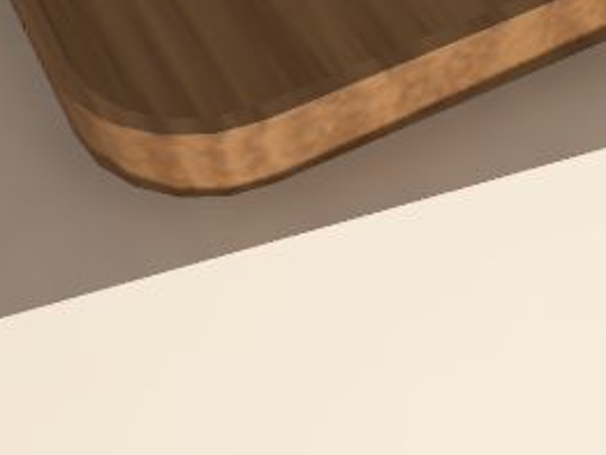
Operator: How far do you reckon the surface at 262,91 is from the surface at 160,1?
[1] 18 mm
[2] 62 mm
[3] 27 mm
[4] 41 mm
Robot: 4
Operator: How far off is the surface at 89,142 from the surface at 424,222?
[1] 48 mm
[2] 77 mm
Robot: 2
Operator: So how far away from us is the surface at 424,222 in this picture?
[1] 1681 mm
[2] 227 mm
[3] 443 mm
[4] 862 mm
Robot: 2
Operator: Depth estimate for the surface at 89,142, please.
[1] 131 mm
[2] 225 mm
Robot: 2
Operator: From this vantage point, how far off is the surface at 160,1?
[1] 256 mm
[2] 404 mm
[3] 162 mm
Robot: 1
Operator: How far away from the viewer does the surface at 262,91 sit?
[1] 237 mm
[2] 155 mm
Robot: 1
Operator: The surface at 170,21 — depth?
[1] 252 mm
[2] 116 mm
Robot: 1
